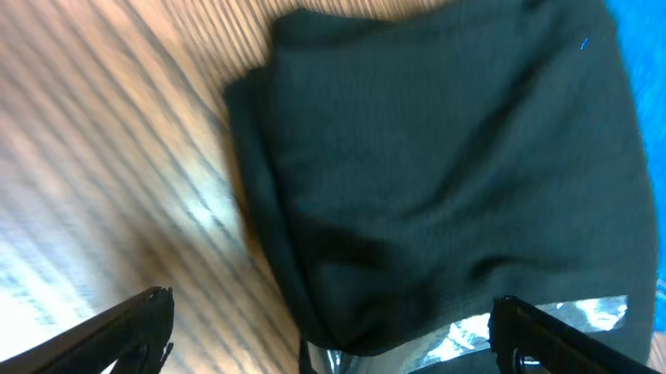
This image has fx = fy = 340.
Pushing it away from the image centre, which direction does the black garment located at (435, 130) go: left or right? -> Right.
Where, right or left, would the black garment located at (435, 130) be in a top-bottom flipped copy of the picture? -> Right.
